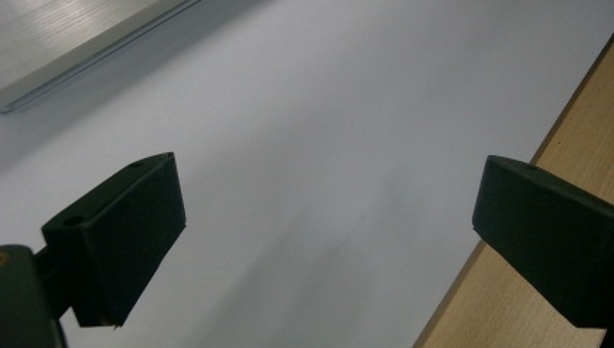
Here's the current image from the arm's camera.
1. how far is the surface at (598, 73) from the surface at (268, 158) in real life
8.7 inches.
2. Of the surface at (565, 96) and the surface at (446, 309), is the latter farther from the camera? (Y/N)
N.
3. Is the surface at (268, 158) farther from the camera than the surface at (549, 67), or is it the other way around?
The surface at (549, 67).
